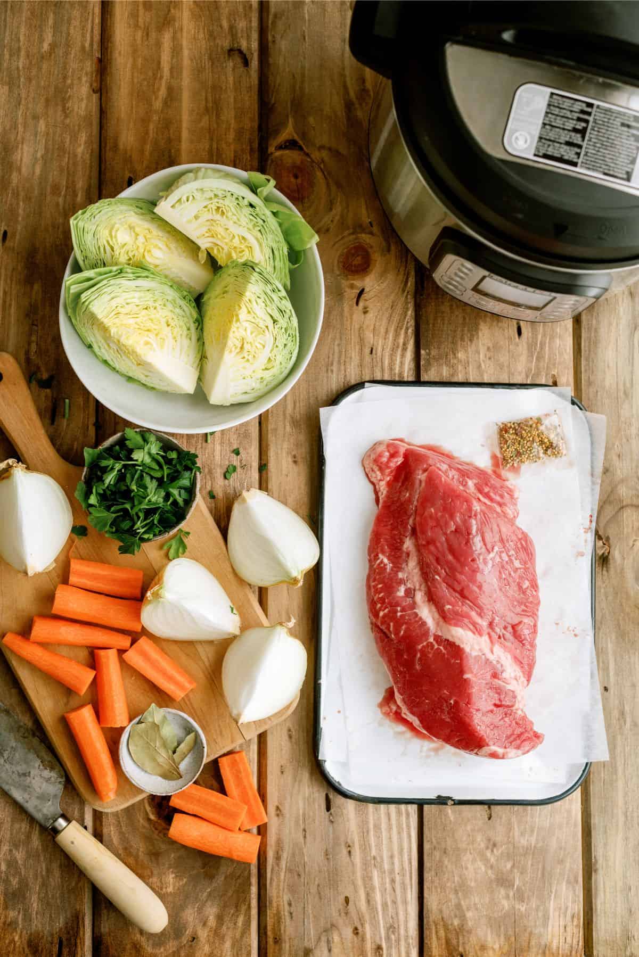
the carrot stick seen at (x=94, y=750) camera depth ... 73.6 cm
depth of the small bowl of chopped parsley seen at (x=140, y=489) ... 71.3 cm
camera-to-enamel baking tray distance ... 77.6 cm
